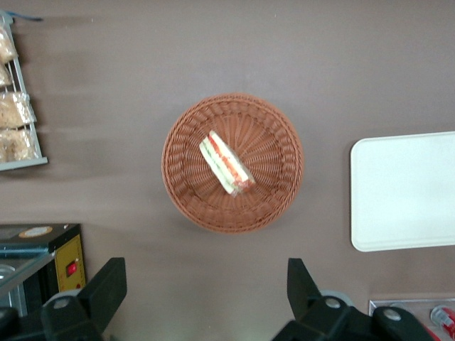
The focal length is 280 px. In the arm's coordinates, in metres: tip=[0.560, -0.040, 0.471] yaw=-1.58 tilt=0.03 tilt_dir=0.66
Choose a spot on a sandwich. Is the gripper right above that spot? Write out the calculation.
Sandwich: at (226, 165)
Going straight down, the gripper lands at: (225, 176)
Offset right in the image ≈ 0.002 m
Offset up in the image ≈ 0.018 m
Image right, in the arm's axes = (cos(yaw), sin(yaw)) = (cos(-1.58), sin(-1.58)) = (-0.009, -1.000)
Image up, in the arm's axes = (-sin(yaw), cos(yaw)) = (1.000, -0.009)
Move = offset right × image right + offset up × image up = 0.002 × (-0.009, -1.000) + 0.018 × (1.000, -0.009) = (0.018, -0.002) m
Target = tip + move = (0.560, -0.040) + (0.018, -0.002) = (0.578, -0.042) m
Distance to move = √(0.018² + (-0.002)²) = 0.018 m
Lined up (within 0.02 m)? 0.018 < 0.02, so yes
